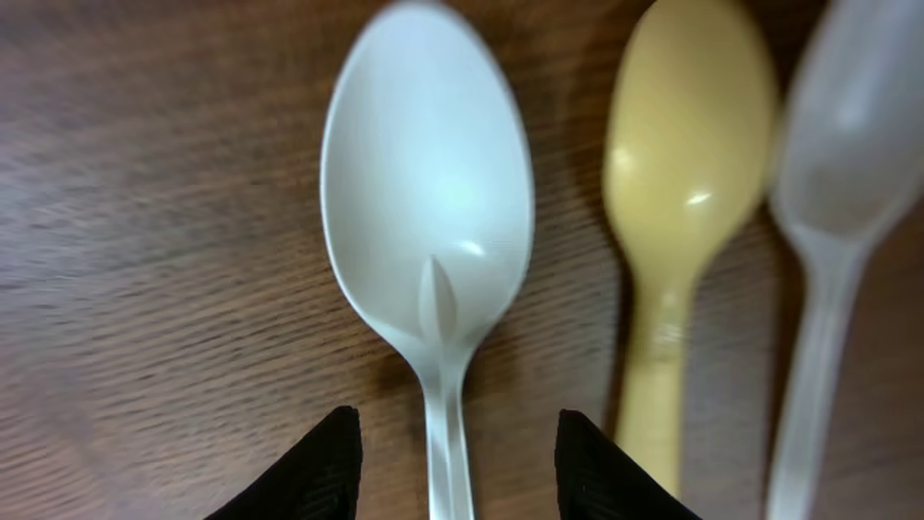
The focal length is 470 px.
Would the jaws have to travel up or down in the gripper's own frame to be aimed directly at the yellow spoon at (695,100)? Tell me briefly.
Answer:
It's up.
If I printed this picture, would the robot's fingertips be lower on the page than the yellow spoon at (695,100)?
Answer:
Yes.
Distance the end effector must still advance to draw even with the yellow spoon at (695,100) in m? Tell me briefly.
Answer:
About 0.02m, forward only.
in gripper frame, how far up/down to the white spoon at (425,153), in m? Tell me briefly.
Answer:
Shift 0.05m up.
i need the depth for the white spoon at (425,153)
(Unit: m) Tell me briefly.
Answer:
Around 0.08m.
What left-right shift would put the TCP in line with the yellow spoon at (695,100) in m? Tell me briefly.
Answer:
Close to 0.04m right.
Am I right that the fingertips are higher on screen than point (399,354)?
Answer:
No.
